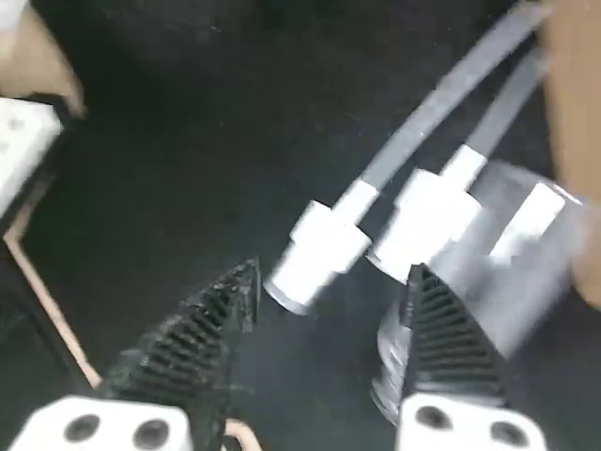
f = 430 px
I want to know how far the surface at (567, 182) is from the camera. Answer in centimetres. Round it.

16 centimetres

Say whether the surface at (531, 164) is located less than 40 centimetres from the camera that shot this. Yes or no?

Yes

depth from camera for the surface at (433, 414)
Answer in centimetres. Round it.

8 centimetres

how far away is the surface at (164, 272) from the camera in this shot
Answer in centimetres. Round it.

18 centimetres

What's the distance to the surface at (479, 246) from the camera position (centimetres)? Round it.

15 centimetres

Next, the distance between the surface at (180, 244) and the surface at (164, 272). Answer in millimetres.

14 millimetres

